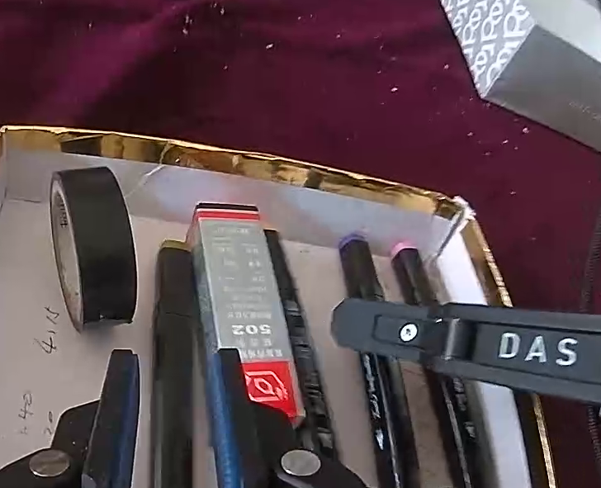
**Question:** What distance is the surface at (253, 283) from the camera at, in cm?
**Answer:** The surface at (253, 283) is at a depth of 19.0 centimeters.

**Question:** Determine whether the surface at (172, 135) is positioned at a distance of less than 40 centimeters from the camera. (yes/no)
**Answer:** yes

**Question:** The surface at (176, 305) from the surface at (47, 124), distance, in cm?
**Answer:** In the real scene, the surface at (176, 305) and the surface at (47, 124) are separated by 12.8 centimeters, point to point.

